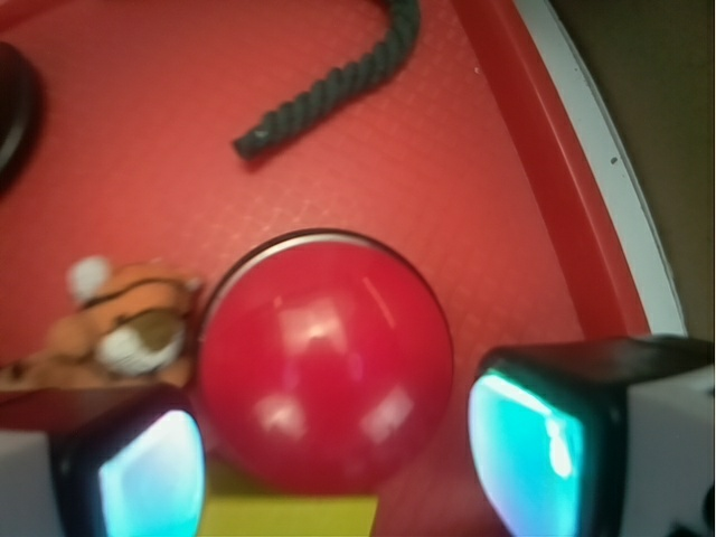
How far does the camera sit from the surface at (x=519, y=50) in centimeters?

14.2 centimetres

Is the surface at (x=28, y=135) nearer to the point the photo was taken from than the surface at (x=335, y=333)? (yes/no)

no

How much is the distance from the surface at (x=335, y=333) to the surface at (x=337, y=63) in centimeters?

11.8 centimetres

